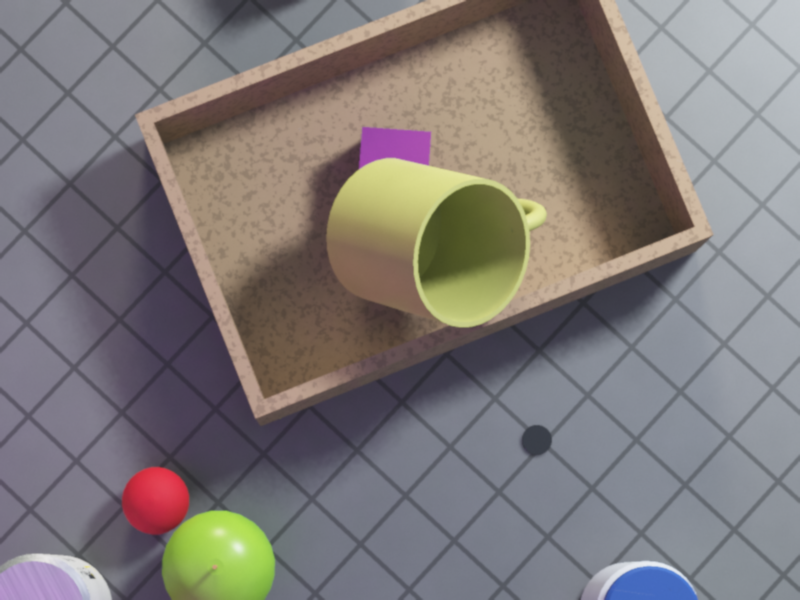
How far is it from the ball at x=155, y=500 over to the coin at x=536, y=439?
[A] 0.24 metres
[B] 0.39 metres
A
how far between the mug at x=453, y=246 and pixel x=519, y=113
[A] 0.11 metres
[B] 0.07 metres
A
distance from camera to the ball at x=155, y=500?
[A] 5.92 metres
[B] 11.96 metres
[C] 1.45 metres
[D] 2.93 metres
C
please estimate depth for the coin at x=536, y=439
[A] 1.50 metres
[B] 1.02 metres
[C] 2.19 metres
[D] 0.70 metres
A
